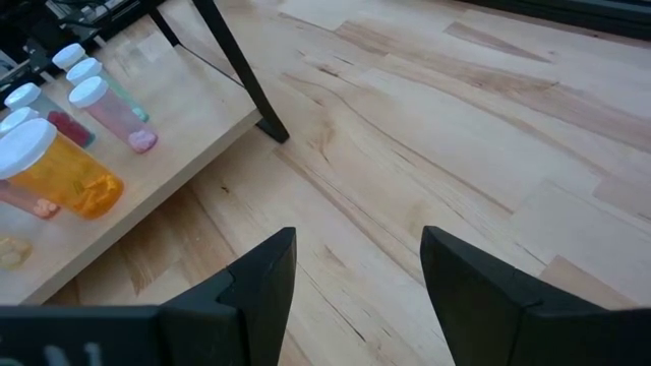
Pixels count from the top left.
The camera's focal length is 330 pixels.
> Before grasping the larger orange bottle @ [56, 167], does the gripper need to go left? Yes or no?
yes
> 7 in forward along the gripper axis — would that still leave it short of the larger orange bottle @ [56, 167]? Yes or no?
no
